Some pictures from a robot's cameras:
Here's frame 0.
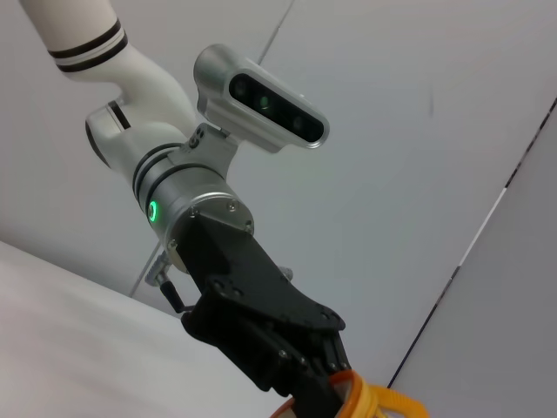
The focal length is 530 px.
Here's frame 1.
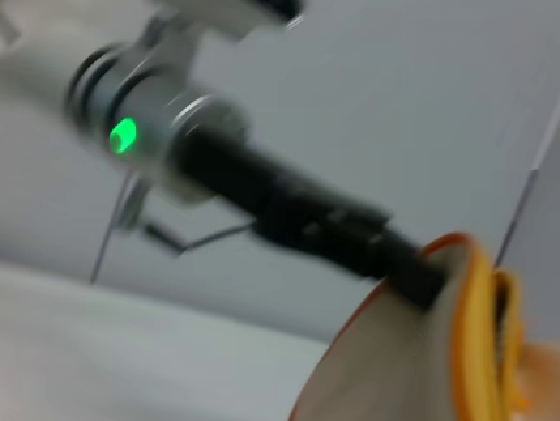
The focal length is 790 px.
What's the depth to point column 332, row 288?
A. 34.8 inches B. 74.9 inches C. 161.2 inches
A
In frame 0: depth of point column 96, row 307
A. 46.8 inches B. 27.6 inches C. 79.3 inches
B
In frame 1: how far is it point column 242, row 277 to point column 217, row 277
1.1 inches
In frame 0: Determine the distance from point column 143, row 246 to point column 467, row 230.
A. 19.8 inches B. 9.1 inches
A
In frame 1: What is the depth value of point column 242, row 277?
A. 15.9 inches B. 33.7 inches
B
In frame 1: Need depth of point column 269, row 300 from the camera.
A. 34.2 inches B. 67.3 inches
A
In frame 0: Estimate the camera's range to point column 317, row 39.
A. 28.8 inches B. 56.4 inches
A
